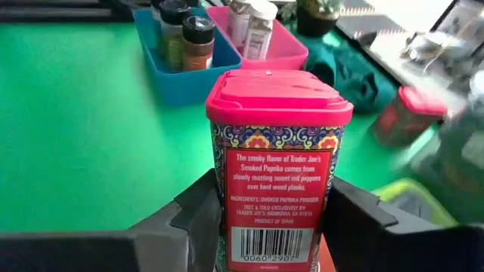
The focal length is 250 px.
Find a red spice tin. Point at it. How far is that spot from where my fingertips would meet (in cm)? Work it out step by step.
Where the fingertips would meet: pixel (269, 178), depth ≈ 10.9 cm
Red spice tin: pixel (416, 109), depth ≈ 34.0 cm
Forward = object depth - fingertip depth = 34.0 - 10.9 = 23.1 cm
Right of the fingertips ≈ 22.9 cm
Down from the fingertips ≈ -5.6 cm
Distance = √(forward² + right² + down²) = √(23.1² + 22.9² + (-5.6)²) = 33.0 cm
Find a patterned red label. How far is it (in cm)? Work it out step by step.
Location: (276, 177)
Edge pixels: (226, 209), (321, 211)
Apparent size = √((321 - 226)² + (211 - 209)²) = 95 px
Real size ≈ 3.2 cm
Distance = focal length · real size / apparent size = 250 · 3.2 / 95 = 8.4 cm
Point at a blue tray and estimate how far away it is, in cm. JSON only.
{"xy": [184, 88], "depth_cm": 34.6}
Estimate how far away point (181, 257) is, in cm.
6.1
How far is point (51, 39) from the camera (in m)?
0.43
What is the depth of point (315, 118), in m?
0.07
